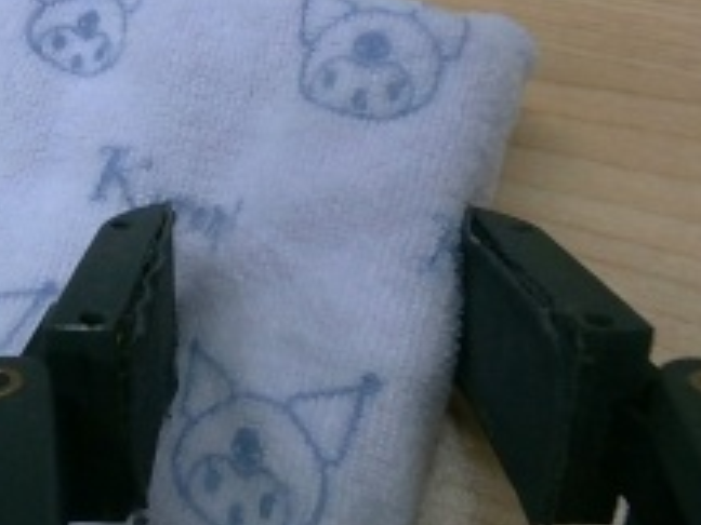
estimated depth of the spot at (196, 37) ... 10.6 cm
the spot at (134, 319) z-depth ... 6.7 cm
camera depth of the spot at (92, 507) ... 6.8 cm
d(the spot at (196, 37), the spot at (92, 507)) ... 7.1 cm
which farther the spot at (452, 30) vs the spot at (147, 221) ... The spot at (452, 30)
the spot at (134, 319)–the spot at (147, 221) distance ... 1.8 cm
